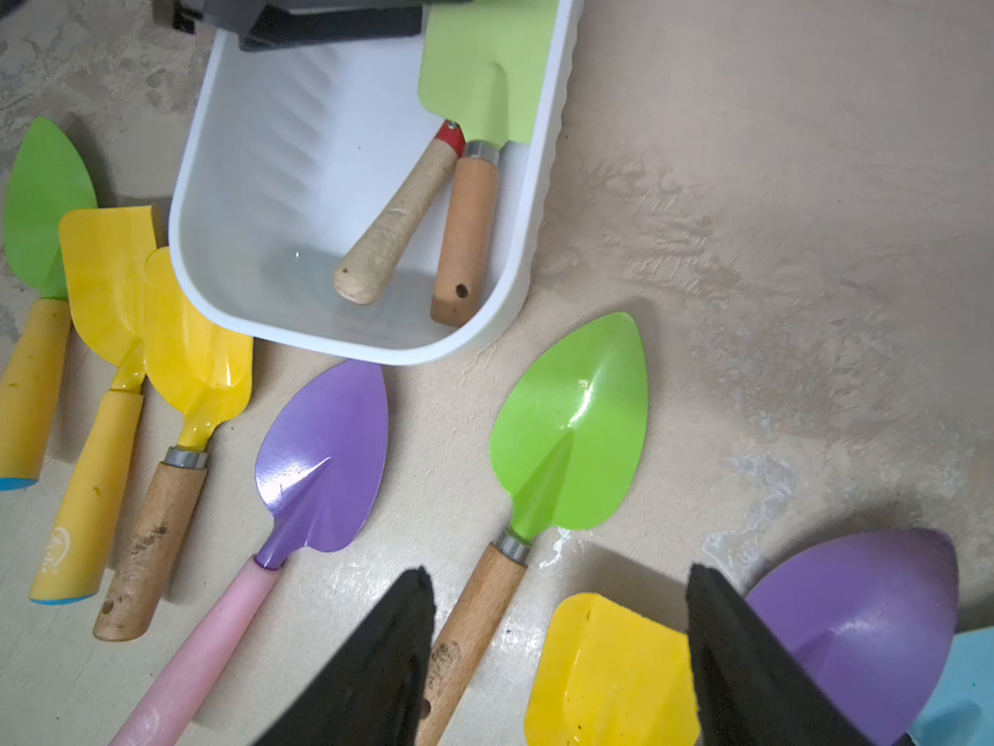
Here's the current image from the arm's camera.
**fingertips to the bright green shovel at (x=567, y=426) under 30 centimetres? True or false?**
True

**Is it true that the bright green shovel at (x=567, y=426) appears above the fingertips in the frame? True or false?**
True

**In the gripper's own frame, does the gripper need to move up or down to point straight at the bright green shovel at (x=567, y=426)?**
Down

